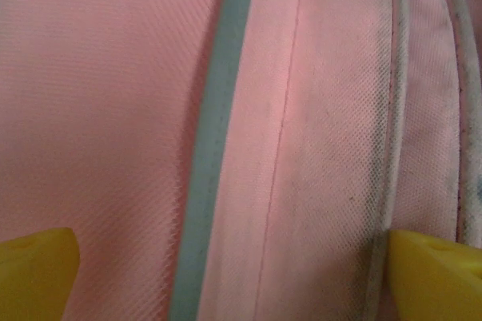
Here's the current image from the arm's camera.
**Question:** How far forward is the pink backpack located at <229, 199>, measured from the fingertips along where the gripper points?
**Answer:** ~1.1cm

